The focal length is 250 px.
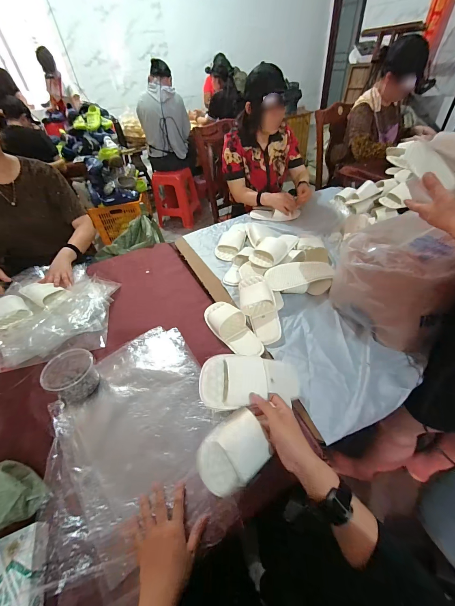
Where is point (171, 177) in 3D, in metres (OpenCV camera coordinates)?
(-0.472, -1.059, 2.123)

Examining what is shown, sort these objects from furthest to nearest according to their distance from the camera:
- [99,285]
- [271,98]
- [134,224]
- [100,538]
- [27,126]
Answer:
[27,126]
[134,224]
[271,98]
[99,285]
[100,538]

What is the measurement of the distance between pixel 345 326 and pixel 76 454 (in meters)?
0.709

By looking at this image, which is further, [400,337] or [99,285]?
[99,285]

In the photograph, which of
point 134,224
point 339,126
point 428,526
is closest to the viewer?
point 428,526

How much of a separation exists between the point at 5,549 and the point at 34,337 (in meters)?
0.450

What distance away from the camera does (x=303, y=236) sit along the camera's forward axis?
94.3cm

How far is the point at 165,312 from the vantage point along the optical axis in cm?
81.4

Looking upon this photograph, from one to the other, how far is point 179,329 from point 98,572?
498mm

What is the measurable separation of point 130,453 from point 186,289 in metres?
0.513

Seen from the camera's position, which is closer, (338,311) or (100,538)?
(100,538)

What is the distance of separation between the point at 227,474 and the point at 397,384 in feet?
1.393

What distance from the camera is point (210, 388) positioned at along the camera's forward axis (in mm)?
473

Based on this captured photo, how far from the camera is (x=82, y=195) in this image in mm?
1952

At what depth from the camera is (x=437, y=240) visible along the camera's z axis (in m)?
0.570

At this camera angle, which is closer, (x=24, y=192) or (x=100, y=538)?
(x=100, y=538)

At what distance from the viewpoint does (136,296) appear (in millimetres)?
866

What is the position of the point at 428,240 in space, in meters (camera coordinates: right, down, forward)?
(0.463, -0.144, 0.580)

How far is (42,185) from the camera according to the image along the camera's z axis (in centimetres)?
101.2

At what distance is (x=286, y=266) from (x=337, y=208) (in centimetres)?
47.8

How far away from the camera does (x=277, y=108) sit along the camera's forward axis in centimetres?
100.0

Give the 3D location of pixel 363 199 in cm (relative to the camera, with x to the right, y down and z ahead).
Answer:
(56.0, -42.5, 103.9)

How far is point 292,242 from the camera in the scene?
36.16 inches
